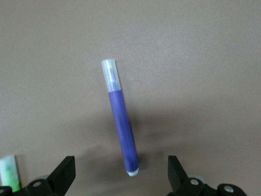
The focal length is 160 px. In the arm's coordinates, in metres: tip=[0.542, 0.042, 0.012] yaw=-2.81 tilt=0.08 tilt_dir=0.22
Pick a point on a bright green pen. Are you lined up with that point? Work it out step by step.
Bright green pen: at (9, 172)
Spot straight below the gripper: (122, 156)
Gap right in the image: about -0.138 m
Gap up in the image: about -0.022 m
Image right, in the arm's axes = (cos(yaw), sin(yaw)) = (cos(-2.81), sin(-2.81)) = (-0.946, -0.326)
Image up, in the arm's axes = (-sin(yaw), cos(yaw)) = (0.326, -0.946)
Move = gap right * image right + gap up * image up = -0.138 * (-0.946, -0.326) + (-0.022) * (0.326, -0.946) = (0.123, 0.066) m
New position = tip + move = (0.542, 0.042) + (0.123, 0.066) = (0.665, 0.108) m
Length of the move = sqrt(0.123^2 + 0.066^2) = 0.140 m
Lined up (within 0.02 m)? 0.140 >= 0.02, so no
